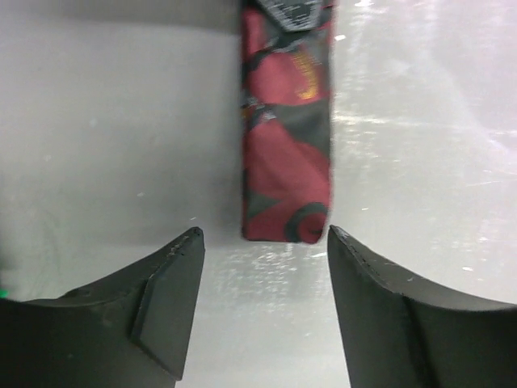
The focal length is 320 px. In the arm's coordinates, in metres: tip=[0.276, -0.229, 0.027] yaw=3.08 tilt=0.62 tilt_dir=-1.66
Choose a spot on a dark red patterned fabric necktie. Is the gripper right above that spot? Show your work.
Dark red patterned fabric necktie: at (286, 73)
Where the gripper would land: (264, 235)
Error right in the picture ~ 0.009 m
Error up in the picture ~ 0.070 m
Picture right, in the arm's axes = (cos(yaw), sin(yaw)) = (cos(3.08), sin(3.08)) = (-0.998, 0.062)
Picture up, in the arm's axes = (-sin(yaw), cos(yaw)) = (-0.062, -0.998)
Move = error right * picture right + error up * picture up = 0.009 * (-0.998, 0.062) + 0.070 * (-0.062, -0.998) = (-0.013, -0.069) m
Goal = tip + move = (0.276, -0.229) + (-0.013, -0.069) = (0.263, -0.298) m
Distance to move = sqrt((-0.013)**2 + (-0.069)**2) = 0.070 m
Lined up (within 0.02 m)? 0.070 >= 0.02, so no
